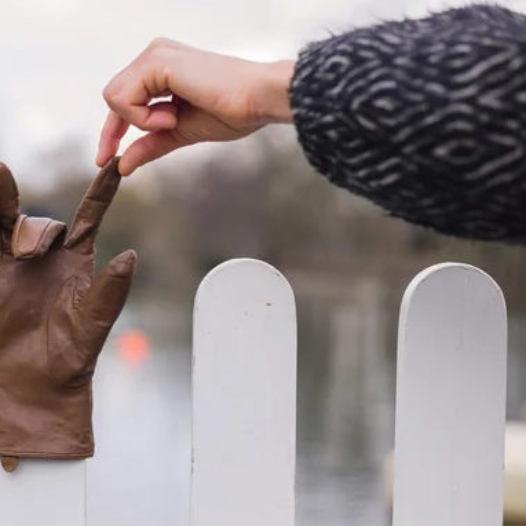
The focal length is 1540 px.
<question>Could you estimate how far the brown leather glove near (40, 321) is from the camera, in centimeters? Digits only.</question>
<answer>119</answer>
